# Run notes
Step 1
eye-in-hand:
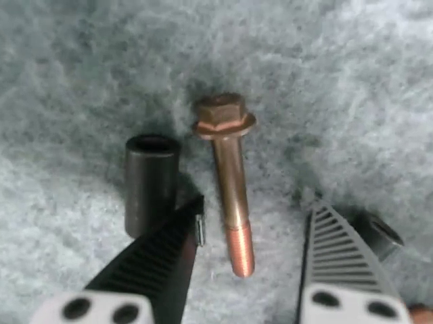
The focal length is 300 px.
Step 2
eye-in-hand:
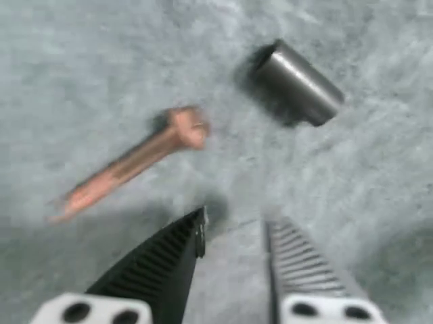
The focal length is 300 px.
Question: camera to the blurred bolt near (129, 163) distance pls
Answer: 12.8 cm

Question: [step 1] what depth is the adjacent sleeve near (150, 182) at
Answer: 9.9 cm

